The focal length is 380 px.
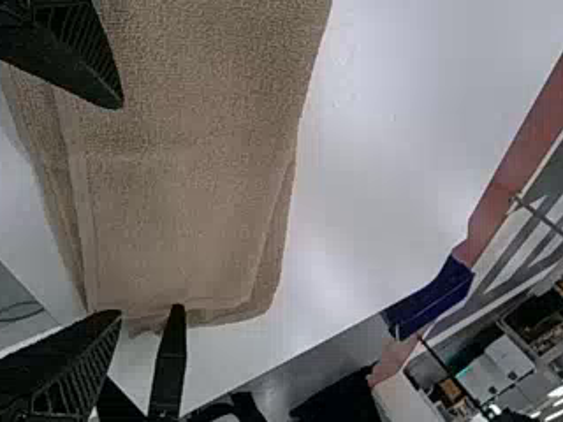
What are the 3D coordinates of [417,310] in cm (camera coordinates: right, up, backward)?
(75.3, -55.0, -211.4)

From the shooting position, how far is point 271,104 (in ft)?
0.890

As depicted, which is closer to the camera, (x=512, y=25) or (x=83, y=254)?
(x=83, y=254)

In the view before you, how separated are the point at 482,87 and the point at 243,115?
0.297 metres

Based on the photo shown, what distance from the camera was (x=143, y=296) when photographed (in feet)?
1.192

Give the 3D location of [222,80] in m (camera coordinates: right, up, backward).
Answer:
(-0.038, 0.085, -0.247)

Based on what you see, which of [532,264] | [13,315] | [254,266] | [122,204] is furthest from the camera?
[532,264]

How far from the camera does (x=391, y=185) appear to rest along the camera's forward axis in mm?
471

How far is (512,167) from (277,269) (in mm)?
3064

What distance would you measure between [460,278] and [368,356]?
9.361 feet

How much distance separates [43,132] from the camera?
0.729 ft

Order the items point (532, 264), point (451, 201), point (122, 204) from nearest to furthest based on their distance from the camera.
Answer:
point (122, 204)
point (451, 201)
point (532, 264)

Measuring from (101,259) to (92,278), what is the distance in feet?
0.078

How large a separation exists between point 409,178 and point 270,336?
0.325m

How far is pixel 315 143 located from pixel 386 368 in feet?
19.835

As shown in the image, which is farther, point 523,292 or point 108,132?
point 523,292

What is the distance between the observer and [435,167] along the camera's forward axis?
0.490 m

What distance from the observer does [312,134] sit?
34.4cm

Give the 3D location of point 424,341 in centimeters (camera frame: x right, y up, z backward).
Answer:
(198.5, -181.9, -529.4)

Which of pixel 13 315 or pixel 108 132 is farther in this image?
pixel 13 315

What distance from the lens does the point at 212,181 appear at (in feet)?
0.991

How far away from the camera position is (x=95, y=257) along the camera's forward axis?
0.303 metres

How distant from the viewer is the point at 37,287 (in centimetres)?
30.5
